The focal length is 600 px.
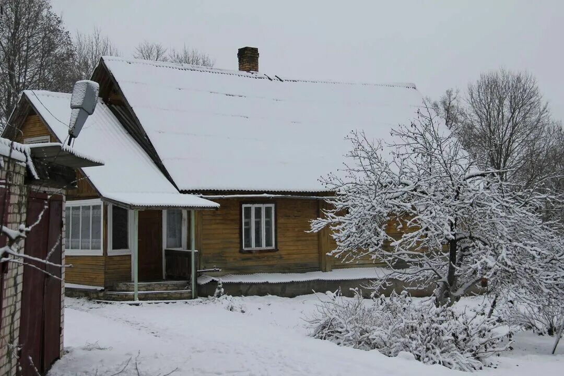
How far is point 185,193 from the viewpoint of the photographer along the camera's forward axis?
629 inches

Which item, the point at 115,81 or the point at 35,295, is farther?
the point at 115,81

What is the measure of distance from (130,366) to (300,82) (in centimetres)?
1674

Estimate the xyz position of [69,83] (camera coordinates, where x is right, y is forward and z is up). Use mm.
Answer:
(-11111, 31094, 5439)

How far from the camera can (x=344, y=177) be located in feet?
60.3

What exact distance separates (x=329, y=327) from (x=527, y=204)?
453 centimetres

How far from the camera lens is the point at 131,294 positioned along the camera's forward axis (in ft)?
48.2

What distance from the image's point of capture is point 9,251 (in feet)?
10.8

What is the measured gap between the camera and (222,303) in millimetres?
14562

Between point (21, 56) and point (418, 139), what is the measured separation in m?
19.2

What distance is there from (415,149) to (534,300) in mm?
3636

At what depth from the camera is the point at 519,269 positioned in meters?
10.6

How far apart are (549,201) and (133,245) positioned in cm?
1008

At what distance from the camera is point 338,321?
1058cm

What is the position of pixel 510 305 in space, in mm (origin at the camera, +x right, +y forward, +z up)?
(4670, 12172, -2407)

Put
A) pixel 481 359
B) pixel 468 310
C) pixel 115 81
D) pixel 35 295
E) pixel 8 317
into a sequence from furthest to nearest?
pixel 115 81 > pixel 468 310 > pixel 481 359 > pixel 35 295 > pixel 8 317

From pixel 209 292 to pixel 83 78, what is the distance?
22.8 meters

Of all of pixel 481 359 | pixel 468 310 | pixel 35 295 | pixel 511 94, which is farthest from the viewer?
pixel 511 94

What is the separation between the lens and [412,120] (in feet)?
72.9

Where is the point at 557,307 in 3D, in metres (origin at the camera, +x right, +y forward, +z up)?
(5.49, 11.85, -2.37)

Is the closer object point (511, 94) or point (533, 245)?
point (533, 245)

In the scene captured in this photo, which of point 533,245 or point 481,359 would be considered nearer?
point 481,359

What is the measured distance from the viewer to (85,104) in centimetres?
820
